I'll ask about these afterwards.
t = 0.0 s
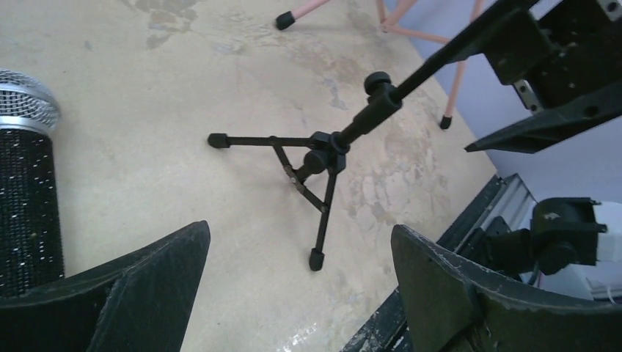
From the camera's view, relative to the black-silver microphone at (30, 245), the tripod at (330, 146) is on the right.
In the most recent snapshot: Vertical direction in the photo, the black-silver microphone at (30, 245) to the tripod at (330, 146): up.
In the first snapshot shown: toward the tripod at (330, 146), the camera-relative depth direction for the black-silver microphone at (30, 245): farther
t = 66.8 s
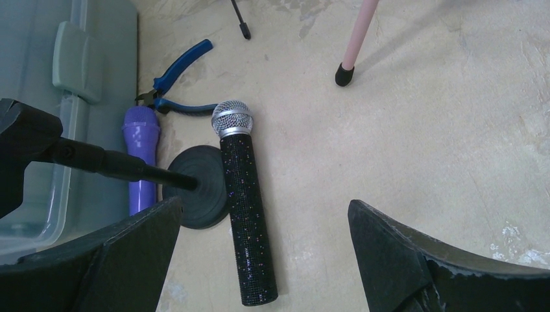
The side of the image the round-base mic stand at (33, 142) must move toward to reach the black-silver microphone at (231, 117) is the right.
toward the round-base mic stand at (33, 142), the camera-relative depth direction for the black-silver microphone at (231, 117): closer
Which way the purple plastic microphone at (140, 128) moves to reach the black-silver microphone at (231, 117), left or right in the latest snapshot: right.
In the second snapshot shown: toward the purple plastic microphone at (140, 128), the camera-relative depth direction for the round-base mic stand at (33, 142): farther
